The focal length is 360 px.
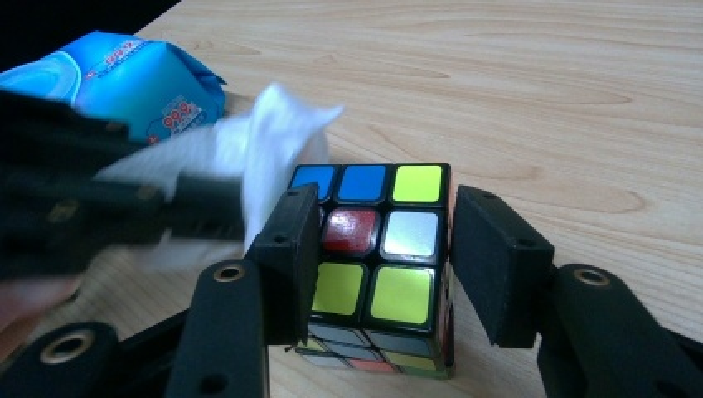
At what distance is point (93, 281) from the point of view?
20.4 cm

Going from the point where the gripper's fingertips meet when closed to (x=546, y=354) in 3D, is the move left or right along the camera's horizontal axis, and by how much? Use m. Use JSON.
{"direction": "right", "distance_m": 0.028}

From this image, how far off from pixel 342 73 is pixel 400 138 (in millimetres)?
89

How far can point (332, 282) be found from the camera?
0.295ft

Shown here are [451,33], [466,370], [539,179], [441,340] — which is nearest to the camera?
[441,340]

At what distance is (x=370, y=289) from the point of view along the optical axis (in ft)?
0.284

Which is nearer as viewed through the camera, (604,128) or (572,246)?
(572,246)

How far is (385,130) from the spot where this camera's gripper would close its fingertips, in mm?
115

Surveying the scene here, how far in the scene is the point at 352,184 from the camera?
102 millimetres

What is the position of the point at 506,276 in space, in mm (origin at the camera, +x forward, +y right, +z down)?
(70, 30, 15)

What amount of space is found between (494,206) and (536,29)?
21.2 cm

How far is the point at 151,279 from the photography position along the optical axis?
0.193m

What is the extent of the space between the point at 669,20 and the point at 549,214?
0.158 m

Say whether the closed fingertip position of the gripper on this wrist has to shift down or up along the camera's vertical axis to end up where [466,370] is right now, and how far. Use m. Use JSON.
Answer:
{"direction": "down", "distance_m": 0.055}

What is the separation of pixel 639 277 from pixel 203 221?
0.517ft

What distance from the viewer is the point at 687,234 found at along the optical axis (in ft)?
0.448

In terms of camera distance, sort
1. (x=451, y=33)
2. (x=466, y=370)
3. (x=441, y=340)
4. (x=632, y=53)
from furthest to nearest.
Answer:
(x=451, y=33), (x=632, y=53), (x=466, y=370), (x=441, y=340)

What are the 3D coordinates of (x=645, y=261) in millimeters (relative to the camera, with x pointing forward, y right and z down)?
(135, 111, 24)

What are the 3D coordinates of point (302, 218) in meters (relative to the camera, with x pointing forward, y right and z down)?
(0.079, -0.011, 0.004)

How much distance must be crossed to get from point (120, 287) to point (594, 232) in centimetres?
23.3

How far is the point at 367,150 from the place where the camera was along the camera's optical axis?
0.210 m

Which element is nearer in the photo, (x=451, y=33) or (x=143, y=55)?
(x=143, y=55)

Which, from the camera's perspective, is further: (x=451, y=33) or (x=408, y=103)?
(x=451, y=33)

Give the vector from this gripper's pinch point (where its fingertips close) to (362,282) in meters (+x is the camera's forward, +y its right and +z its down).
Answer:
(-0.024, -0.006, 0.014)

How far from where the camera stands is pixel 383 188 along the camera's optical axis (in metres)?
0.099

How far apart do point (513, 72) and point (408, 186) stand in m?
0.164

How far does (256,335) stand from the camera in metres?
0.052
